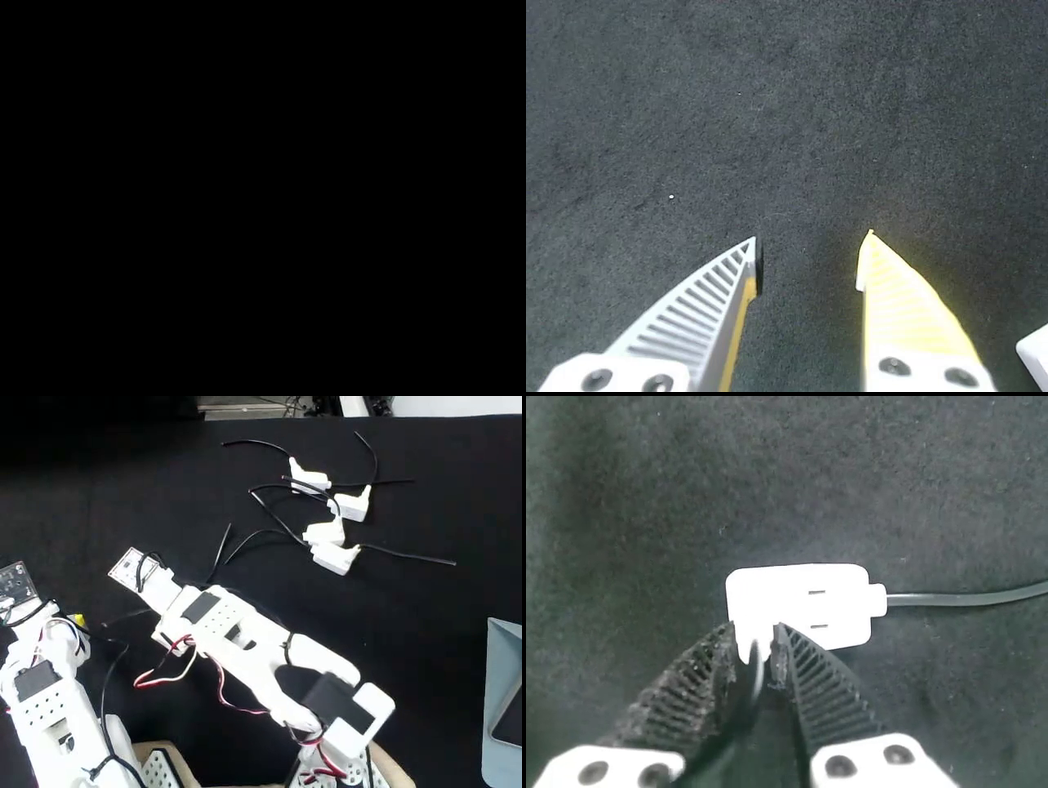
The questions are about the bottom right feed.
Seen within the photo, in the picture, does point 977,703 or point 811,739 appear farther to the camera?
point 977,703

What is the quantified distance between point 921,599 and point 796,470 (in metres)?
0.066

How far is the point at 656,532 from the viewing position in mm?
135

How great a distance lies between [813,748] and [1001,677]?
100 mm

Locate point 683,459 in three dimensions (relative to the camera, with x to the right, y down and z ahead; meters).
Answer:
(-0.035, -0.045, 0.132)

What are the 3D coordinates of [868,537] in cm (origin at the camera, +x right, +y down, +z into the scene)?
(3.2, -1.8, 13.6)

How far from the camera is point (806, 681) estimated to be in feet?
0.332

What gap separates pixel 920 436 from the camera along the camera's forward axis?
0.432 ft

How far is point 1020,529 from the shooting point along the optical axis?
136 mm

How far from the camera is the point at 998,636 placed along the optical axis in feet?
0.464

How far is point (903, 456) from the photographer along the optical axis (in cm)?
13.2

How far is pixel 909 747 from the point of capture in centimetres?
7.8

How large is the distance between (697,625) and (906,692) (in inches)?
3.32

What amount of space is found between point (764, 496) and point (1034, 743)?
0.143 metres

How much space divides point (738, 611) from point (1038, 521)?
114 mm

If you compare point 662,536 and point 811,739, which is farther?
point 662,536

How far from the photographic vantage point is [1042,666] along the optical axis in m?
0.143

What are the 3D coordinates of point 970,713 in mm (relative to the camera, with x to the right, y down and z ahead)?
(73, 49, 145)

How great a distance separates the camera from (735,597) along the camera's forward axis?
0.431 feet

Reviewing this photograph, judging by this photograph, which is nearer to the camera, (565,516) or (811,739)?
(811,739)

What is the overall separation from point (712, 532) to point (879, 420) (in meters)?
0.071
